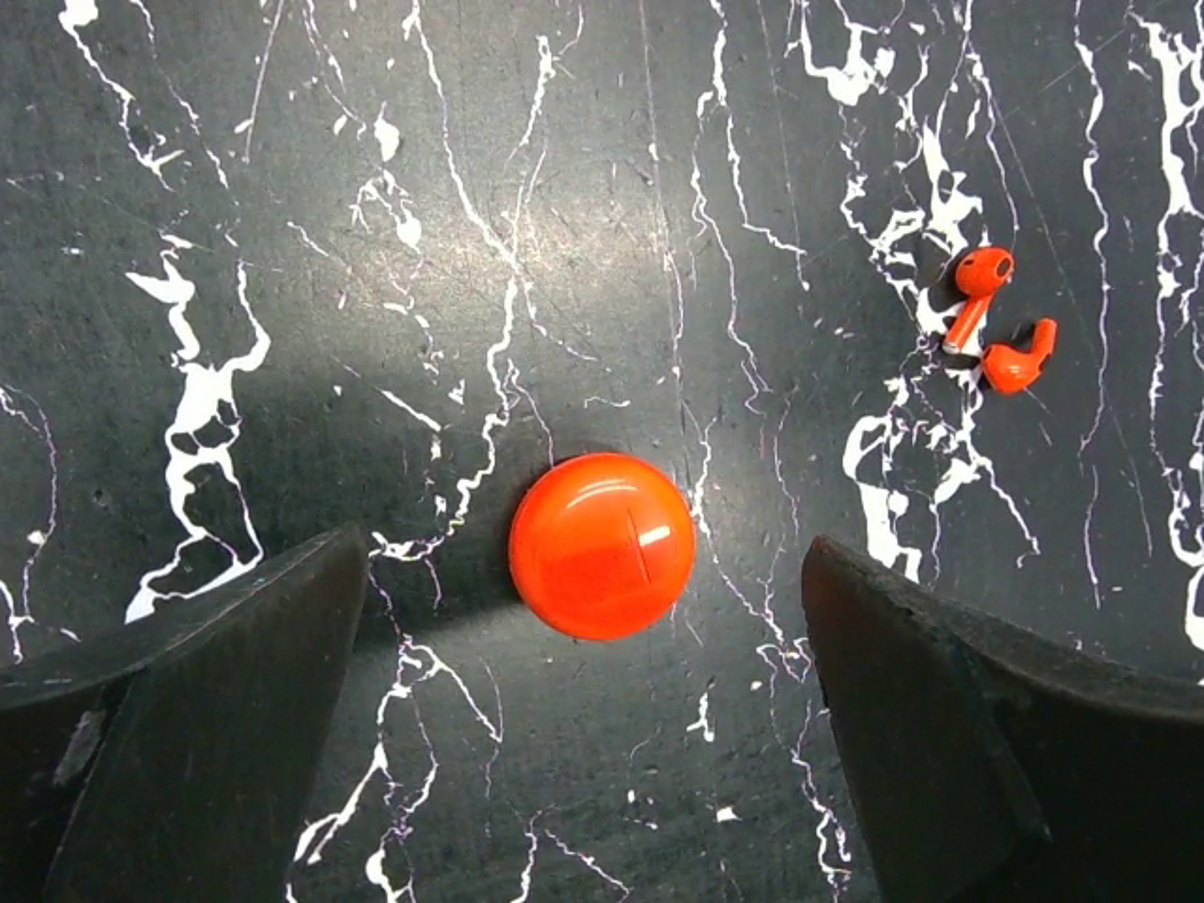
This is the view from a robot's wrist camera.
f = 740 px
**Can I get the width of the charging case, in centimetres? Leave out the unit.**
4.9

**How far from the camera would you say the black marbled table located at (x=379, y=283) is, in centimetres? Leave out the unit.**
18.2

